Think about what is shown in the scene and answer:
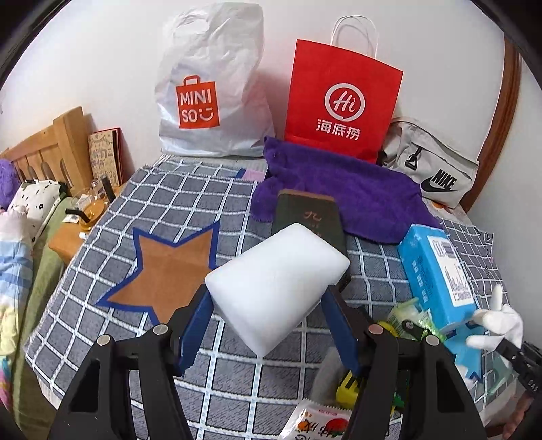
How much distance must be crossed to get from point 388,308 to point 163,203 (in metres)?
0.367

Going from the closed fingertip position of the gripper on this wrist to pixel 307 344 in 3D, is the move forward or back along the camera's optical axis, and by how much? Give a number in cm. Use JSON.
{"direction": "forward", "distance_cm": 6.0}

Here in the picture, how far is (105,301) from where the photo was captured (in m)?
0.179

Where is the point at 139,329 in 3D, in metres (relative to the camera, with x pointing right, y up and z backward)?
(-0.136, -0.100, -0.174)

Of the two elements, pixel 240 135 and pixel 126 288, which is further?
pixel 240 135

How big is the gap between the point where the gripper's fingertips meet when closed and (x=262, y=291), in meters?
0.033

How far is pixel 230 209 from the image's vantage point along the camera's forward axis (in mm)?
309

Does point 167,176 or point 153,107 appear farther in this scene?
point 153,107

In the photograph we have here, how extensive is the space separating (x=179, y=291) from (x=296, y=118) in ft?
1.283

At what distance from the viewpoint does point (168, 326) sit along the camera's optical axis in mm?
71

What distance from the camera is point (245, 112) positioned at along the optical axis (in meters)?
0.324

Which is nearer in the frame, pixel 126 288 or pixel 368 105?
pixel 126 288

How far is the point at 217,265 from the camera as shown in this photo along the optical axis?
0.243 meters

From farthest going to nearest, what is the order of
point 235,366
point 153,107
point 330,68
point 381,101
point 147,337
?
point 153,107, point 381,101, point 330,68, point 235,366, point 147,337

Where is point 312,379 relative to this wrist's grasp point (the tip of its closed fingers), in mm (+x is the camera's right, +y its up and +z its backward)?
(44, -105, -34)

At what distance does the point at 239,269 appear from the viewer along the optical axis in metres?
0.107

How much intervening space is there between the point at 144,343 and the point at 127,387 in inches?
0.91

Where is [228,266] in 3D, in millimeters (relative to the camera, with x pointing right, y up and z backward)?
(-21, -17, -109)

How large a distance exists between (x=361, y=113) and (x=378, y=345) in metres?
0.440

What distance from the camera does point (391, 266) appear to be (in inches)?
10.64

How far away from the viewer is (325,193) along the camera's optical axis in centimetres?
35.4

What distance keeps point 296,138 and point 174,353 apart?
1.491 feet

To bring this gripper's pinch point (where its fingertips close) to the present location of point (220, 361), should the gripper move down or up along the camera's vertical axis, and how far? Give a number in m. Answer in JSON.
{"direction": "down", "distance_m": 0.085}

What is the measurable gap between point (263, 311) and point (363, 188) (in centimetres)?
38.4

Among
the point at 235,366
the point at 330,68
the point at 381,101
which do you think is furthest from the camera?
the point at 381,101

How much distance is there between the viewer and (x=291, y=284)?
0.334 ft

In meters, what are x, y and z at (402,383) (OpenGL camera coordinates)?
(0.128, -0.140, -0.127)
